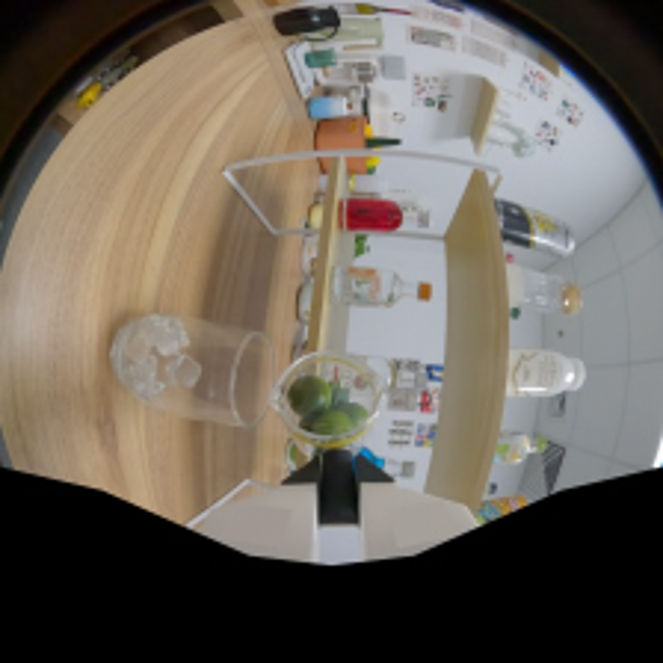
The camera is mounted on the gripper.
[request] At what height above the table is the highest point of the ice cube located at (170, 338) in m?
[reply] approx. 0.095 meters
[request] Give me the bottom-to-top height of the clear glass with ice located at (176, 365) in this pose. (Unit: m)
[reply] approx. 0.135 meters
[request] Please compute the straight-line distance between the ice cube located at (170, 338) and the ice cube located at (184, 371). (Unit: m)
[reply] approx. 0.027 meters
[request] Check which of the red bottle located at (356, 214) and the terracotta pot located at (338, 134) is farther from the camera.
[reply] the terracotta pot
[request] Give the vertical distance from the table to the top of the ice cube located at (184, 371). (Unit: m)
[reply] approx. 0.112 meters
